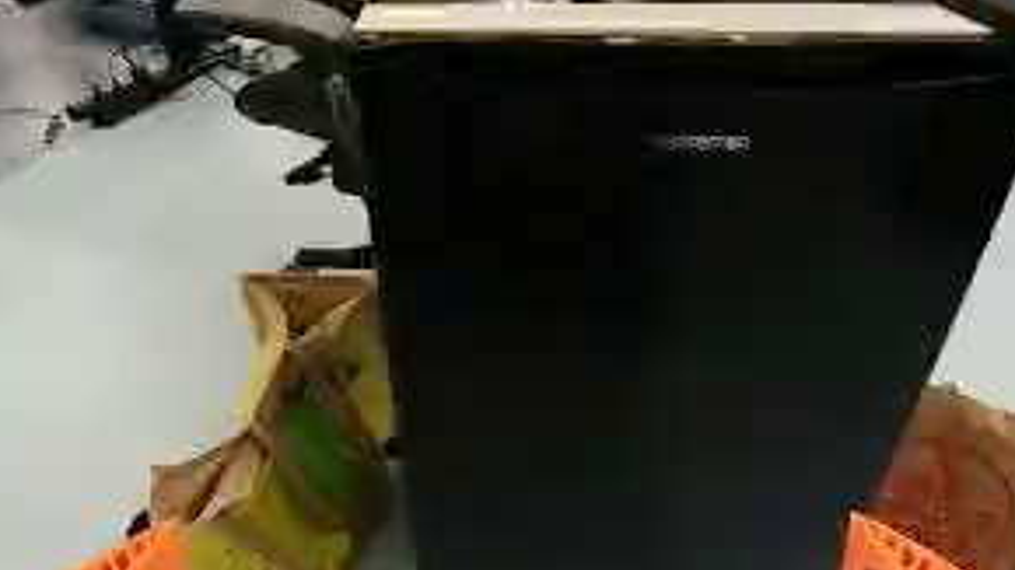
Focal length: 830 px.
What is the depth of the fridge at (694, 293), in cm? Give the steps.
Real size ≈ 44.4 cm
Opposite edges: (383, 293), (964, 293)
Size in the image = 964 - 383 = 581 px
Depth = focal length * real size / size in the image = 830 * 44.4 / 581 = 63.4 cm
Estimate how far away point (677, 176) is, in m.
0.572
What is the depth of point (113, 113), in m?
2.231
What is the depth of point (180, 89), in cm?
238.9
